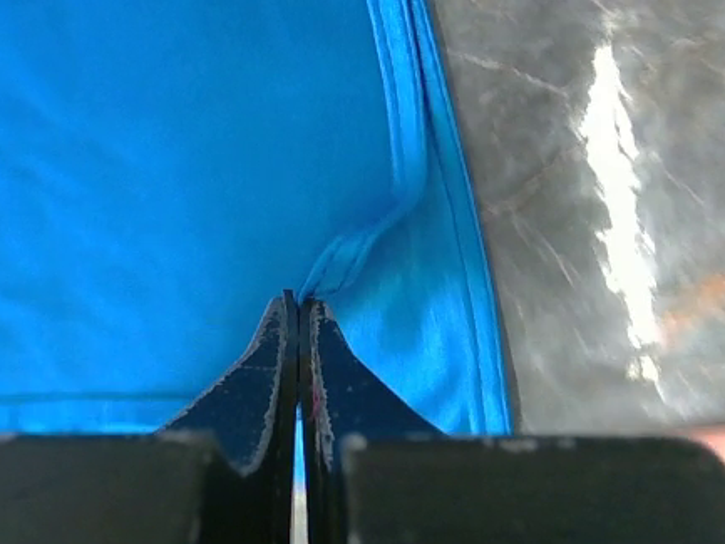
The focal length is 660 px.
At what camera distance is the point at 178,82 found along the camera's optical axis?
0.522ft

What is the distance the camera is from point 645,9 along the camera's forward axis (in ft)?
0.421

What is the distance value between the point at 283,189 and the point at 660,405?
4.17 inches

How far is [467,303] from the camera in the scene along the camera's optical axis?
16.4 centimetres

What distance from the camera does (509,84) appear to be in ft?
0.459

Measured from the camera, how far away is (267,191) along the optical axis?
16.8 cm

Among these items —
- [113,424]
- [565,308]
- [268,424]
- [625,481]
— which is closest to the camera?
[625,481]

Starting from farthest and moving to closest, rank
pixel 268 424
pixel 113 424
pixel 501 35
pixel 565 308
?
pixel 113 424 > pixel 565 308 > pixel 501 35 > pixel 268 424

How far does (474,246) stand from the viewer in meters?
0.157

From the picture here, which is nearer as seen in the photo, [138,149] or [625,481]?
[625,481]

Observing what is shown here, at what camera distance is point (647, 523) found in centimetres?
3.3

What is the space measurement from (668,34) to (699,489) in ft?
0.390

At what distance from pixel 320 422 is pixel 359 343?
9.4 cm

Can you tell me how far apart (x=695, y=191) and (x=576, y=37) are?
0.135 ft

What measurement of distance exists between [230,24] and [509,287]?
0.300 feet

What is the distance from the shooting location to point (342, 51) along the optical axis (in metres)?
0.146

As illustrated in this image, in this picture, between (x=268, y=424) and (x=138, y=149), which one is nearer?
(x=268, y=424)

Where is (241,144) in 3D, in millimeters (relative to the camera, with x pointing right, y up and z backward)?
(-31, 32, -163)

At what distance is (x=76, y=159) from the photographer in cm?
17.6

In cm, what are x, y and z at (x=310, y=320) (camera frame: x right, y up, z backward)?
(-1.0, -0.9, -12.6)

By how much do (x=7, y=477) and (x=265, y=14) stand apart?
0.134m

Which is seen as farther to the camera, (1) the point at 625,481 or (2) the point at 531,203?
(2) the point at 531,203

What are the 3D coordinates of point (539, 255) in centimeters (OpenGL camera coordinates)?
(4.1, 0.4, -15.5)
